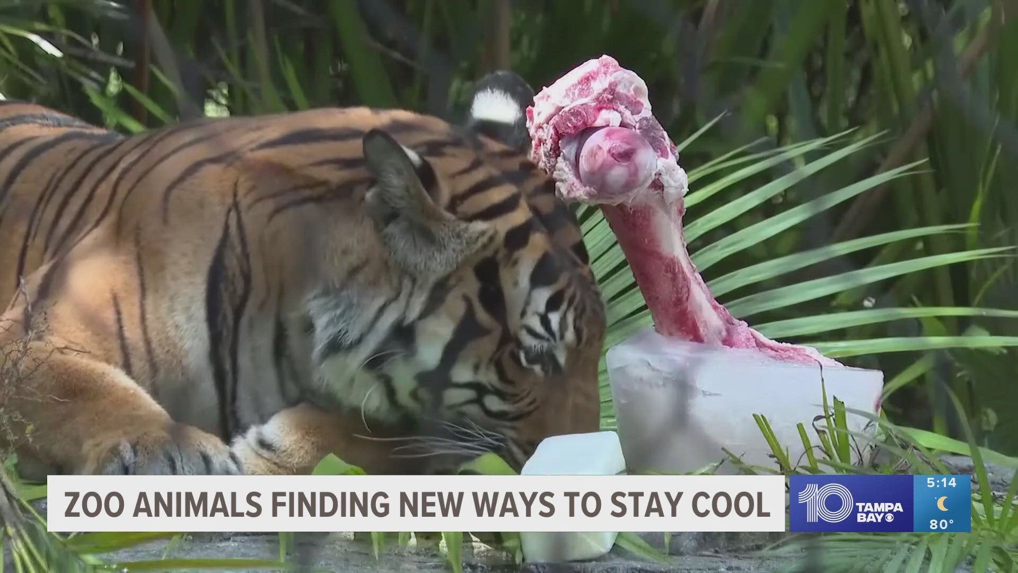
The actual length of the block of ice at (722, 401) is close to 0.8 ft.
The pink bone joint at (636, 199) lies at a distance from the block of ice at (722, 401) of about 0.6 ft.
